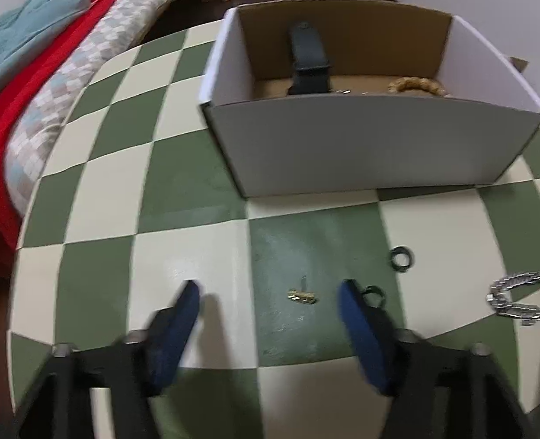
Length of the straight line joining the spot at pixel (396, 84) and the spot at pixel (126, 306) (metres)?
~0.247 metres

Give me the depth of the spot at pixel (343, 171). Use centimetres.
~13.0 centimetres

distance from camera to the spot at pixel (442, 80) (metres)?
~0.173 metres

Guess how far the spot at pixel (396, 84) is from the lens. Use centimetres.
~17.4 centimetres

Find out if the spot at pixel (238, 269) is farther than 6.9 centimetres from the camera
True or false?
true

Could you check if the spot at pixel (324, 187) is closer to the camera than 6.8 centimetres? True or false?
false

